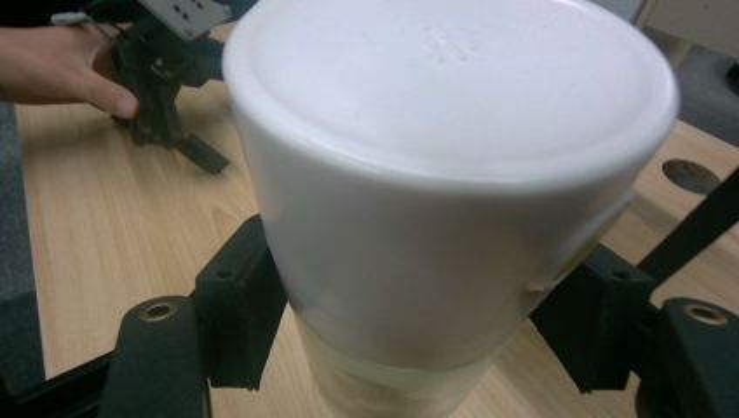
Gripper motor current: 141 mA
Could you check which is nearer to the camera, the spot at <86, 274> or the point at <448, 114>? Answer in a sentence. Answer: Comparing the spot at <86, 274> with the point at <448, 114>, the nearer to the camera is the point at <448, 114>.
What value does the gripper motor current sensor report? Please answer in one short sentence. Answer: The gripper motor current is 141 mA.
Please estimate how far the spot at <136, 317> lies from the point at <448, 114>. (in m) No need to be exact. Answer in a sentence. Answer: The distance of the spot at <136, 317> from the point at <448, 114> is about 0.06m.
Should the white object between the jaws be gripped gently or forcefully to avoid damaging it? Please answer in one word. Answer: Gently
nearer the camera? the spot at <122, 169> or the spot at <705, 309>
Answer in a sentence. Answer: Between the spot at <122, 169> and the spot at <705, 309>, the one more in the foreground is the spot at <705, 309>.
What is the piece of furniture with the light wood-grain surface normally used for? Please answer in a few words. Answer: Working at and supporting items
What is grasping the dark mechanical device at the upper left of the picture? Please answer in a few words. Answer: A person's hand
